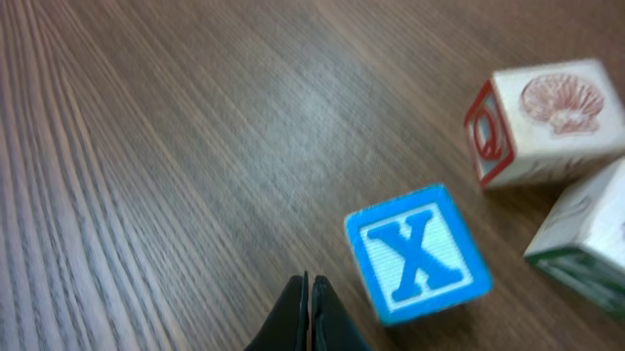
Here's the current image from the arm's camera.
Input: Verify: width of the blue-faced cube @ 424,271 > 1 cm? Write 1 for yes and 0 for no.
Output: 1
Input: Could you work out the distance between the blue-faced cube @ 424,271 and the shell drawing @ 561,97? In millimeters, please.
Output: 66 mm.
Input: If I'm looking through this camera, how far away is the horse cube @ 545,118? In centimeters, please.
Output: 9.0 cm.
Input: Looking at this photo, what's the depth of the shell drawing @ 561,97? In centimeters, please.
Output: 9.2 cm.
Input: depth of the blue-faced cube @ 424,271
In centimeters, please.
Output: 8.1 cm.
